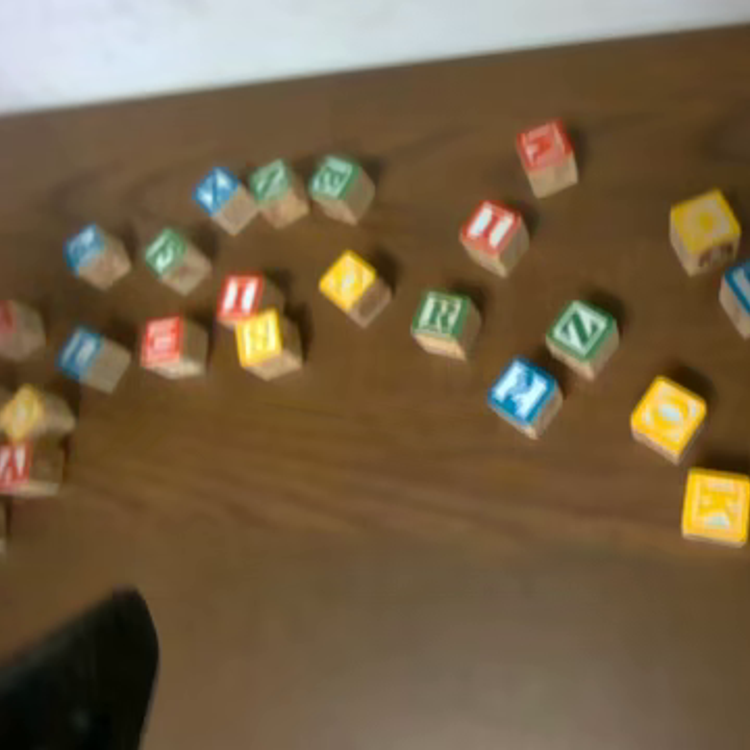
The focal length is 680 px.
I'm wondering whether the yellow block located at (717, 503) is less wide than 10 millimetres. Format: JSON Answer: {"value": false}
